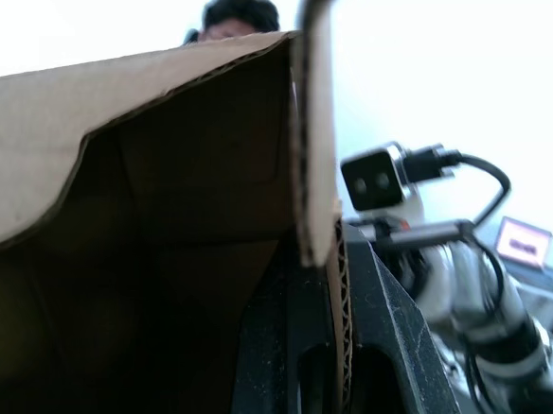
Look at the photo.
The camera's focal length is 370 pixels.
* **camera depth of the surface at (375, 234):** 22 centimeters.
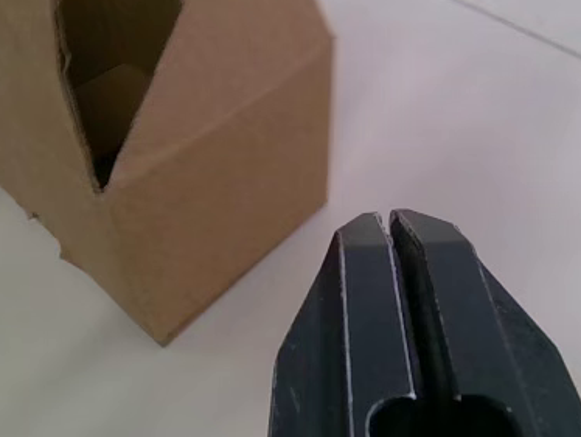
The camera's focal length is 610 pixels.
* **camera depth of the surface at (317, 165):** 17 centimeters.
